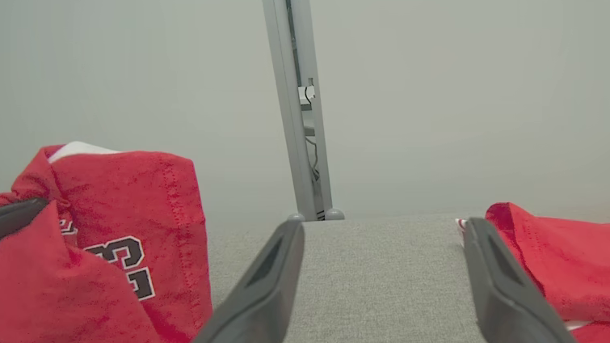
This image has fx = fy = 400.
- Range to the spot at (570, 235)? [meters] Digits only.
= 0.291
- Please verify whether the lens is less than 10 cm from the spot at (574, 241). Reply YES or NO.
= NO
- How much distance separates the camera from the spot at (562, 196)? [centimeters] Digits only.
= 69.2
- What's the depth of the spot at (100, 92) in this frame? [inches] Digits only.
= 30.9
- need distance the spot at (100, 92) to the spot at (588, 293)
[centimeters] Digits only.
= 80.5
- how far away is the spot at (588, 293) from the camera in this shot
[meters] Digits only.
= 0.229
